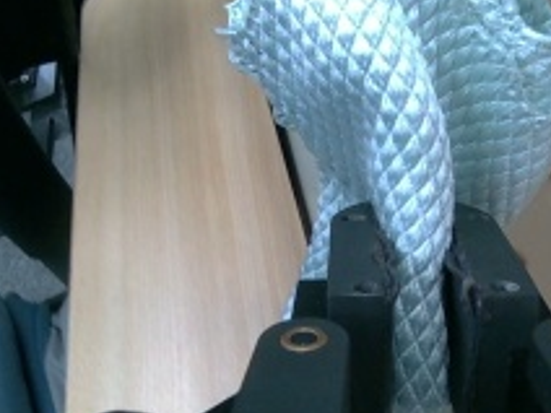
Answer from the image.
Looking at the cloth @ (417,105) and the spot at pixel (271,188), what sits nearer the lens is the cloth @ (417,105).
Looking at the spot at pixel (443,63) and the spot at pixel (279,198), what sits nearer the lens is the spot at pixel (443,63).
Looking at the spot at pixel (9,333) and the spot at pixel (487,401), what sits nearer the lens is the spot at pixel (487,401).
Looking at the spot at pixel (120,266) and the spot at pixel (24,266), what sits nearer the lens is the spot at pixel (120,266).
The direct distance between the cloth @ (417,105) and the spot at pixel (24,266) works out to 127.1cm.
